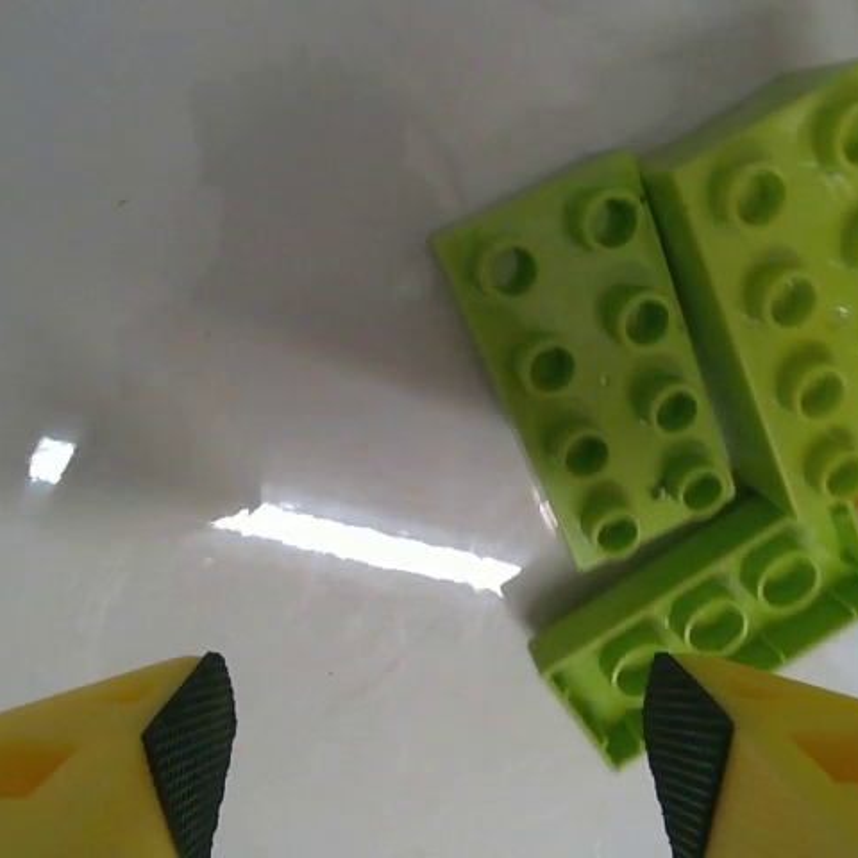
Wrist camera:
Suppose the camera were aimed squarely at the lime green brick at (780, 204). Which way, left or right, should it pan to center the green lego at (558, 272)? Answer: left
If the arm picks up the green lego at (558, 272) and sets it down on the lime green brick at (780, 204), is its sideways motion in the image leftward? Answer: no
